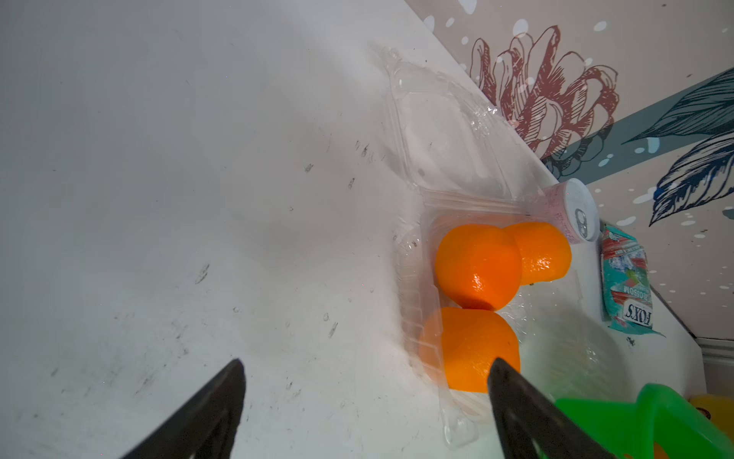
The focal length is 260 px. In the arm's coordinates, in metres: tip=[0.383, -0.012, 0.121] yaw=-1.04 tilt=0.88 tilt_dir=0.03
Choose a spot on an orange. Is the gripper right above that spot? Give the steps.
Orange: pixel (478, 265)
Where the gripper would land: (290, 337)
Error right in the image ≈ 0.130 m
Error up in the image ≈ 0.049 m
Image right, in the arm's axes = (cos(yaw), sin(yaw)) = (cos(-1.04), sin(-1.04)) = (0.506, -0.862)
Image up, in the arm's axes = (-sin(yaw), cos(yaw)) = (0.862, 0.506)
Move = error right · image right + error up · image up = 0.130 · (0.506, -0.862) + 0.049 · (0.862, 0.506) = (0.108, -0.087) m
New position = tip + move = (0.383, -0.012) + (0.108, -0.087) = (0.491, -0.099) m
Length of the move = √(0.108² + (-0.087)²) = 0.139 m
Lined up (within 0.02 m)? 0.139 ≥ 0.02, so no
